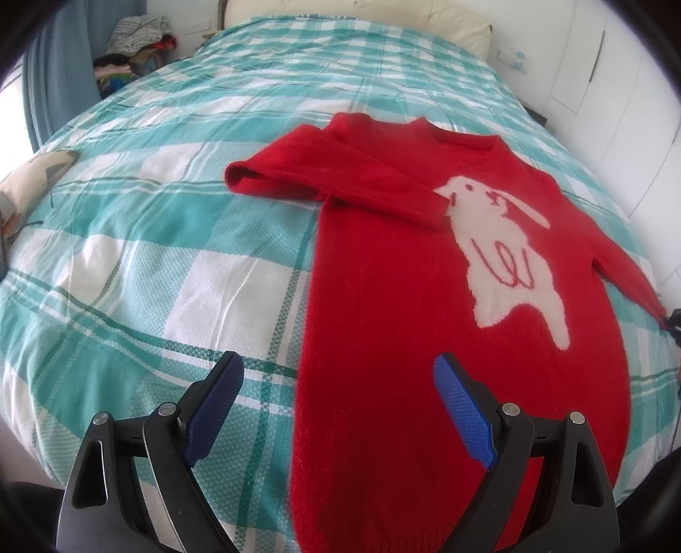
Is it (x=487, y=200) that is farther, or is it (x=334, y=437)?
(x=487, y=200)

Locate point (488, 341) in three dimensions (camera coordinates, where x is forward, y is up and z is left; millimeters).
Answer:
(156, -40, -104)

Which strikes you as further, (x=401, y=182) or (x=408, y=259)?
(x=401, y=182)

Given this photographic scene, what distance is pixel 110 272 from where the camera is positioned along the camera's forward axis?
166 mm

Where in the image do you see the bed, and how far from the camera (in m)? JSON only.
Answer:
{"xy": [149, 255], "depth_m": 0.177}

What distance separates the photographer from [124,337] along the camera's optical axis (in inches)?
5.46

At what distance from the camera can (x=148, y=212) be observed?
20.4 centimetres

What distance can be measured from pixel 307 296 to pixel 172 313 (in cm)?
9.5

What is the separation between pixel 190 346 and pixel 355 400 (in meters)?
0.104

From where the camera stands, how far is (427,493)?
0.100 metres

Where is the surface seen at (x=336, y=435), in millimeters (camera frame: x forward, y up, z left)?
(118, -78, 0)

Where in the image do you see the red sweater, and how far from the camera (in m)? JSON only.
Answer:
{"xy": [447, 298], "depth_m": 0.174}

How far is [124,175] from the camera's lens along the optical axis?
0.238 metres

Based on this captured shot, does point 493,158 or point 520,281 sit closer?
point 520,281

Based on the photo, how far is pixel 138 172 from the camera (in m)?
0.241

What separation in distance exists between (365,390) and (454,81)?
1.167m

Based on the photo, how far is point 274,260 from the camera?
186 mm

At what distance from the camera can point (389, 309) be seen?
0.544 ft

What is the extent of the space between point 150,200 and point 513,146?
0.597 meters
